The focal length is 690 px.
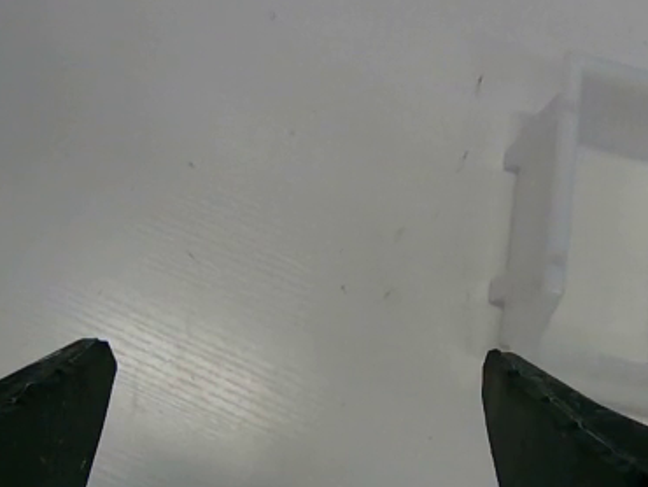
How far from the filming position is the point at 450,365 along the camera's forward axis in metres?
0.402

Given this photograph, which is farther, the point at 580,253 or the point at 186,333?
the point at 580,253

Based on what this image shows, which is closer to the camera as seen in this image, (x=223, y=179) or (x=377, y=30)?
(x=223, y=179)

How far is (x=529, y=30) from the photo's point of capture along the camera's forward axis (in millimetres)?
476

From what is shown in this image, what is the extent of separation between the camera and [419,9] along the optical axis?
46.6 centimetres

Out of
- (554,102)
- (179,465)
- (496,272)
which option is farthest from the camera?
(496,272)

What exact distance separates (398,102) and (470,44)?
6.9cm

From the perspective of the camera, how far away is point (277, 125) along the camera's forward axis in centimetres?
42.6

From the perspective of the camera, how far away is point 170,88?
42.1 cm

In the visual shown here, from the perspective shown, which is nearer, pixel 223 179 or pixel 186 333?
pixel 186 333

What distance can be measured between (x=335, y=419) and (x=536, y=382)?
0.278m

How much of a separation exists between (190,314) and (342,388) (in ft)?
0.314

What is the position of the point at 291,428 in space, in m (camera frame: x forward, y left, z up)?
(0.377, 0.018, -0.103)

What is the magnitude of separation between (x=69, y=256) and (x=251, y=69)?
0.521 ft

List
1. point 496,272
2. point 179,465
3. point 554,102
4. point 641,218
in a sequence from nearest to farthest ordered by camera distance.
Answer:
point 179,465, point 554,102, point 496,272, point 641,218

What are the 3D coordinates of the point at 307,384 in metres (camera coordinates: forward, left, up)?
(0.385, 0.009, -0.080)

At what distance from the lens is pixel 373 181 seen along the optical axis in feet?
1.398

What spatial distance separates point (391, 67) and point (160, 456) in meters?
0.276

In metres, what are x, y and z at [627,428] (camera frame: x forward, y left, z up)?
(0.096, -0.043, -0.026)

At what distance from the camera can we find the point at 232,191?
409 millimetres

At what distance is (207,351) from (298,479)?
0.087 m

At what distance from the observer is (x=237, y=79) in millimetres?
430

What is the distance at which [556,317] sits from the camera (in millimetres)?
421
